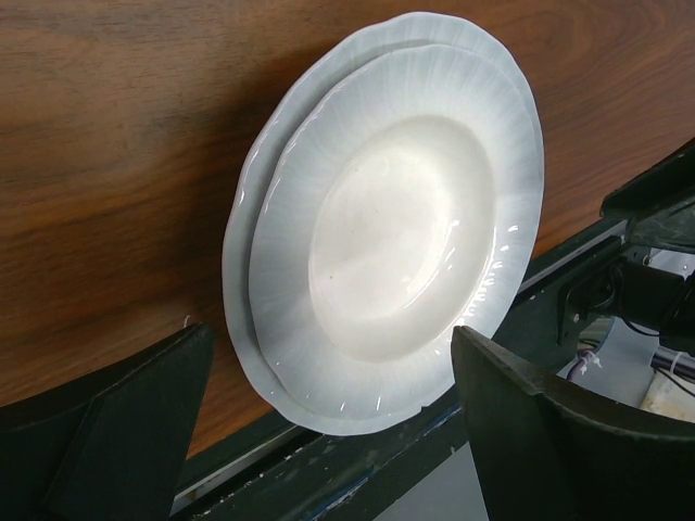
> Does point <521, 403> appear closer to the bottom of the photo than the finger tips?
Yes
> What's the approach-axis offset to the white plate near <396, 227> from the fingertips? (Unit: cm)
8.5 cm
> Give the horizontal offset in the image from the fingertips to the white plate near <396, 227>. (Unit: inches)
Right: 1.2 in
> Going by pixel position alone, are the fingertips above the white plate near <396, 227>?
No
